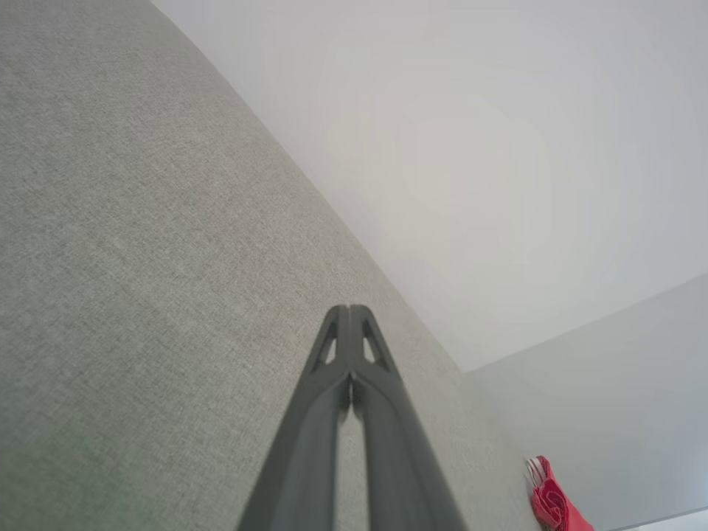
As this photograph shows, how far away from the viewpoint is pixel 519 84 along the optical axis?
1.811ft

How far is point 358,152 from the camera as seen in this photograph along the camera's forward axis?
638mm

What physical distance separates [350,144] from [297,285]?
40.6cm

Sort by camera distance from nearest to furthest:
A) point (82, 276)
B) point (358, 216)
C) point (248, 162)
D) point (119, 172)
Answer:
1. point (82, 276)
2. point (119, 172)
3. point (248, 162)
4. point (358, 216)

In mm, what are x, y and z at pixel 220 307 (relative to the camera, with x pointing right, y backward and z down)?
(-83, -222, 26)

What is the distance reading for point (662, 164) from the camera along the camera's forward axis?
0.568 m

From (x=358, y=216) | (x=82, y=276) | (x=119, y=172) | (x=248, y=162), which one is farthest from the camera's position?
(x=358, y=216)

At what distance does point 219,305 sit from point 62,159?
0.382 feet

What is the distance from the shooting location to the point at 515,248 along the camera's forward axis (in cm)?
67.6

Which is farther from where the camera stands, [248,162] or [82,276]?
[248,162]

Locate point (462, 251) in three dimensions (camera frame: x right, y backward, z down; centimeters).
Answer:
(20.8, -69.5, -2.7)

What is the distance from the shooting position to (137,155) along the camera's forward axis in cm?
24.1

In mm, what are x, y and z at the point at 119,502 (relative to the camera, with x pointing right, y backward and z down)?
(-94, -137, 96)

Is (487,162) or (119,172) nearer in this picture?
(119,172)

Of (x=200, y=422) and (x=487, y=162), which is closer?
(x=200, y=422)

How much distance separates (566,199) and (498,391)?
1.555ft

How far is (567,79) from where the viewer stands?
20.93 inches

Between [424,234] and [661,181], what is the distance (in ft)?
1.307

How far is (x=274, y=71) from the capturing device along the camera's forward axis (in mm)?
598

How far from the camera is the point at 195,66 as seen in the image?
411 millimetres

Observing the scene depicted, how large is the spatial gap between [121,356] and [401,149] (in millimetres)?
554

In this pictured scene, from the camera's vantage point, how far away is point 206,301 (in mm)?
217

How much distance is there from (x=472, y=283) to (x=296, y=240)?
485 mm
